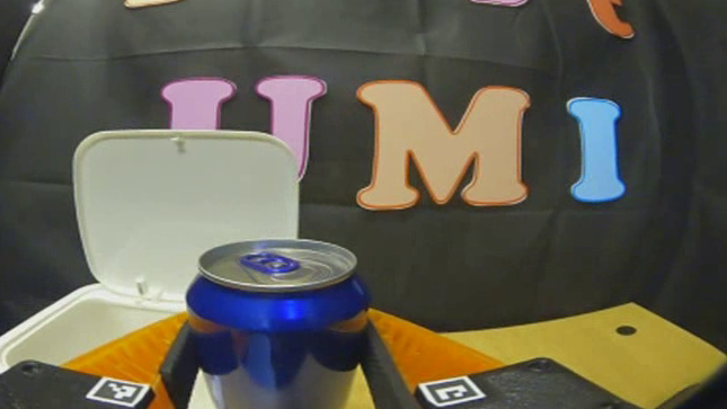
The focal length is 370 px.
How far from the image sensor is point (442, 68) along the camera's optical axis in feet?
2.009

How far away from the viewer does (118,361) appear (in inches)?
3.23

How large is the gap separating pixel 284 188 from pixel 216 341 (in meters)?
0.190

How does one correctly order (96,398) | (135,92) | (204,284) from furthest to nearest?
(135,92) > (204,284) > (96,398)

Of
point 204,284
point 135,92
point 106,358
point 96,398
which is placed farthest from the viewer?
point 135,92

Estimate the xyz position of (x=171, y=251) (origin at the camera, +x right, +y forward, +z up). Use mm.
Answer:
(-167, 281, -52)

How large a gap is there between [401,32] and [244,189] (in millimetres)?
523

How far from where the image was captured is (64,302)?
0.724ft

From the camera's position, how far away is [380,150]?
2.070 feet

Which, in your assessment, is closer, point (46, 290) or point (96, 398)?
point (96, 398)

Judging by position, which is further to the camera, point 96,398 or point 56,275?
point 56,275

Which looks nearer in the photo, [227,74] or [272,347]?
[272,347]

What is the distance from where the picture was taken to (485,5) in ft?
2.015

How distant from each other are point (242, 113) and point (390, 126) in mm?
274

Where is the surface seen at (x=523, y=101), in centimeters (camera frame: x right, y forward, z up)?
(32.4, 62.3, 21.2)

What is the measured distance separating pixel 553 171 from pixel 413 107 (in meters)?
0.330

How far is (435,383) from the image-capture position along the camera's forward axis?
8.3 cm

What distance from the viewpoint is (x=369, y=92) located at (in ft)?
2.002

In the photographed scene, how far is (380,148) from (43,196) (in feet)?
2.518

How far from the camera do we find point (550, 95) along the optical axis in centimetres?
62.7

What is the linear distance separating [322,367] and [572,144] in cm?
72.6

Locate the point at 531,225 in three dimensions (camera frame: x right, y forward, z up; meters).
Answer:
(0.347, 0.672, -0.056)

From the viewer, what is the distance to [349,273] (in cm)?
12.7
